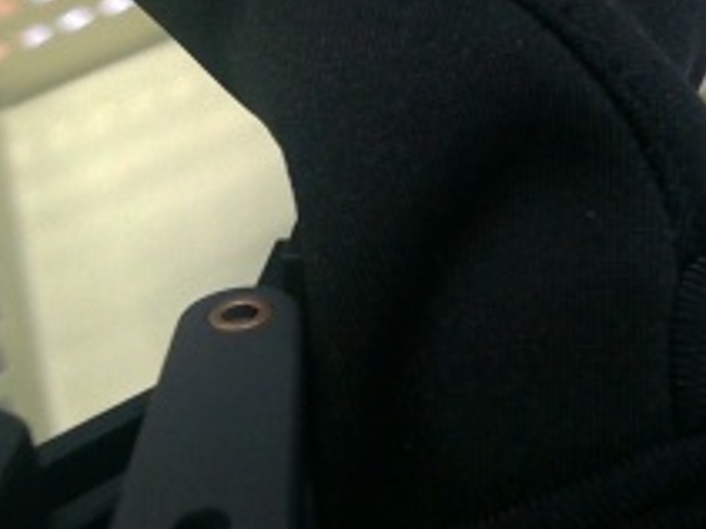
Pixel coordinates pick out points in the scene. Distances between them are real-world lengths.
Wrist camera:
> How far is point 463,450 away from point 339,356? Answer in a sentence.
That's roughly 1.6 cm.
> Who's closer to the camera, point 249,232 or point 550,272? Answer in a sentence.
That would be point 550,272.
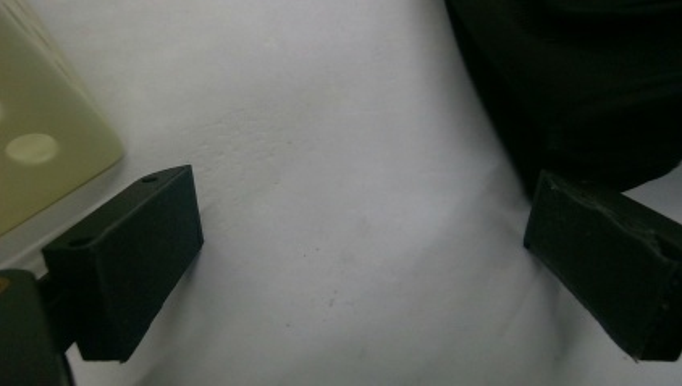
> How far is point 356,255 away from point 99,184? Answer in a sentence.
That's roughly 7.8 cm.
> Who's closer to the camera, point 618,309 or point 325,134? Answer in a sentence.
That would be point 618,309.
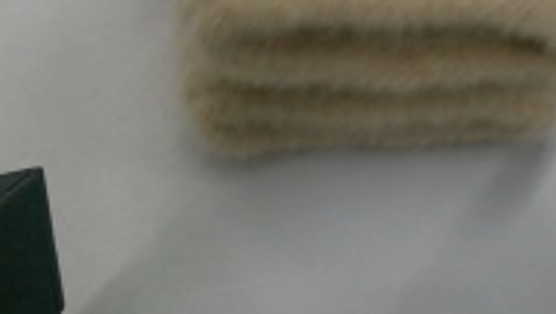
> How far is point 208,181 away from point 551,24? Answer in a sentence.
That's roughly 6.8 cm.
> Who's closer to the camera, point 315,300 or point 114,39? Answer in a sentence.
That would be point 315,300.
